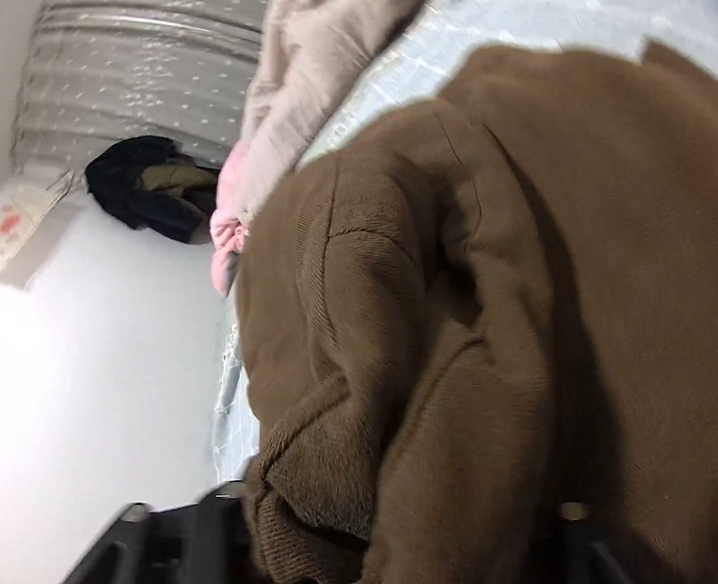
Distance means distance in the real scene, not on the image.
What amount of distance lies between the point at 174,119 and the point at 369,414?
2.530m

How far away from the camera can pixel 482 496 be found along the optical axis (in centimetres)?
5.6

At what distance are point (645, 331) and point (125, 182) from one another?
2.482m

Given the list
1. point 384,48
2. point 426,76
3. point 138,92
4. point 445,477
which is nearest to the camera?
point 445,477

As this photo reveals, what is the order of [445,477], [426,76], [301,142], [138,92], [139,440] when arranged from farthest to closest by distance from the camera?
1. [138,92]
2. [139,440]
3. [301,142]
4. [426,76]
5. [445,477]

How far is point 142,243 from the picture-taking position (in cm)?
187.9

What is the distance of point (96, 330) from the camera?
1336 mm

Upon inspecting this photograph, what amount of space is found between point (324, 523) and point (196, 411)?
1.604 meters

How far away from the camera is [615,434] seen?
0.082 m

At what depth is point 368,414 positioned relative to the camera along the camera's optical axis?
7.1 centimetres

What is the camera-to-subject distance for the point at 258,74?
77.0 centimetres

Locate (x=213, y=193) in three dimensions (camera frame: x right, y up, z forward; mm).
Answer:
(-969, 687, 2060)

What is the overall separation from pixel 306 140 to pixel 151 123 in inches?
76.45

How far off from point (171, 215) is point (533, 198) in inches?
88.94

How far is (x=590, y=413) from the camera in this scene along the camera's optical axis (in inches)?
3.70

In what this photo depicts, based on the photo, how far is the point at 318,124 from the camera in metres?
0.665

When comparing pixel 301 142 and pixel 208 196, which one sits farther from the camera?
pixel 208 196

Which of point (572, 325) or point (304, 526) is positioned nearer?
point (304, 526)

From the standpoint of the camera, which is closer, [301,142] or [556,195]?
[556,195]

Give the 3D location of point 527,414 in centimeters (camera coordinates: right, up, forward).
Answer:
(4.0, -2.8, 6.9)

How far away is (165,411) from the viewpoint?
51.13 inches

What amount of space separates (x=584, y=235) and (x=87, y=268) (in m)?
2.208

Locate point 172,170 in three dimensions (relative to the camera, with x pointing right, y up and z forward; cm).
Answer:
(-121.5, 84.4, 188.3)
